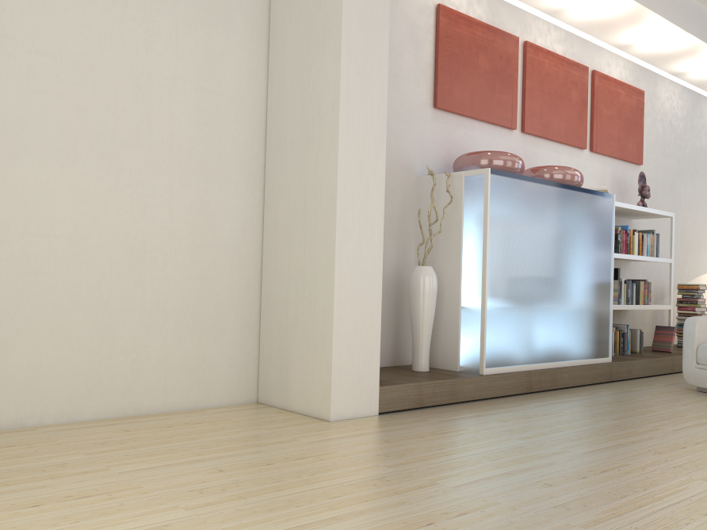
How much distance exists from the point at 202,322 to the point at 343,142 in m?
1.32

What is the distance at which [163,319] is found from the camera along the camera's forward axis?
3947 millimetres

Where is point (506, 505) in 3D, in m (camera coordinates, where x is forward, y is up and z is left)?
(2.39, -0.83, -0.53)

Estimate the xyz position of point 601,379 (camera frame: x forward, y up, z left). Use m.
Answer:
(5.60, -0.92, -2.00)

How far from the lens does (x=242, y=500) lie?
2.40 metres

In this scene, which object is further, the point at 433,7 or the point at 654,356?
the point at 654,356

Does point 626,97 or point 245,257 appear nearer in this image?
point 245,257

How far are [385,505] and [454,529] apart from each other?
0.30m

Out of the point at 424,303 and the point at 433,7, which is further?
the point at 433,7

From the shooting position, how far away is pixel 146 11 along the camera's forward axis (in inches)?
153

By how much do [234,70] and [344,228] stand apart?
4.06ft

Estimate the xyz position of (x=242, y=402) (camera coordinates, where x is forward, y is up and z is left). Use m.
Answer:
(4.28, -0.84, 0.67)

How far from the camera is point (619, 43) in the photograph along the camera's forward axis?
700 cm

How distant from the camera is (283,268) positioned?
419cm

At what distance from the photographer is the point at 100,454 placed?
9.79 feet

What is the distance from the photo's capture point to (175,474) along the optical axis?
2.69 metres

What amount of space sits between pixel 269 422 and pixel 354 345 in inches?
24.4

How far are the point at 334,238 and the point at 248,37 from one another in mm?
1431

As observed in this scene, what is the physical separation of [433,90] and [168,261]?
251 centimetres

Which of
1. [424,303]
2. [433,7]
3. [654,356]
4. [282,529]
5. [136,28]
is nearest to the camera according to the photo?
[282,529]

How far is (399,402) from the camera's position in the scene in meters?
4.13

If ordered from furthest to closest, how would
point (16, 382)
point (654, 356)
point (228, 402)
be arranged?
point (654, 356) > point (228, 402) > point (16, 382)

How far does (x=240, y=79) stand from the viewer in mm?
4273
